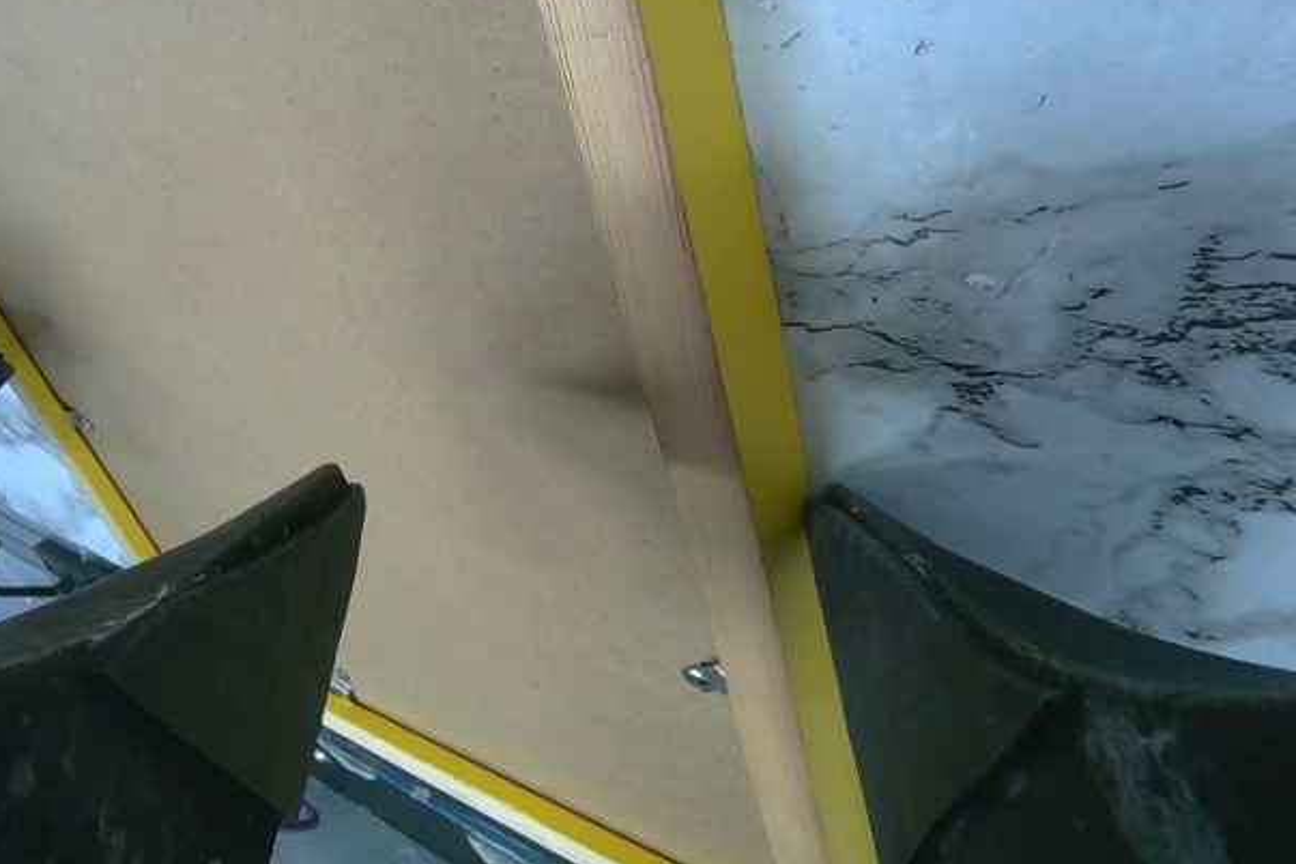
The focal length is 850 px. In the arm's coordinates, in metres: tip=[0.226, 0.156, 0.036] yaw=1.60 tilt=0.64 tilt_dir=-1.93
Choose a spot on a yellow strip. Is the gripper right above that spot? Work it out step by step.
Yellow strip: pixel (759, 342)
Where the gripper would land: (634, 450)
Offset right in the image ≈ 0.023 m
Offset up in the image ≈ 0.032 m
Image right, in the arm's axes = (cos(yaw), sin(yaw)) = (cos(1.60), sin(1.60)) = (-0.029, 1.000)
Image up, in the arm's axes = (-sin(yaw), cos(yaw)) = (-1.000, -0.029)
Move = offset right × image right + offset up × image up = 0.023 × (-0.029, 1.000) + 0.032 × (-1.000, -0.029) = (-0.033, 0.022) m
Goal = tip + move = (0.226, 0.156) + (-0.033, 0.022) = (0.193, 0.178) m
Length of the move = √((-0.033)² + 0.022²) = 0.040 m
Lined up (within 0.02 m)? 0.040 ≥ 0.02, so no
